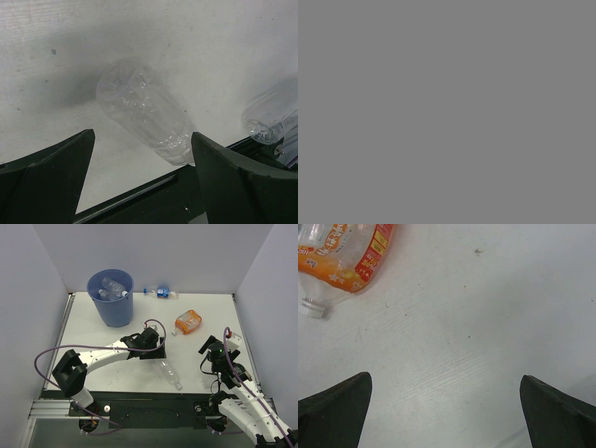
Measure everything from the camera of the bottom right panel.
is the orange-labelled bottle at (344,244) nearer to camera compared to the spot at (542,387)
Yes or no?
no
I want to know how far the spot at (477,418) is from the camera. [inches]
Depth: 11.6 inches.
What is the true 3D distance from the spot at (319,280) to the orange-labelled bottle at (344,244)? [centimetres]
Roughly 6.6 centimetres in a straight line.
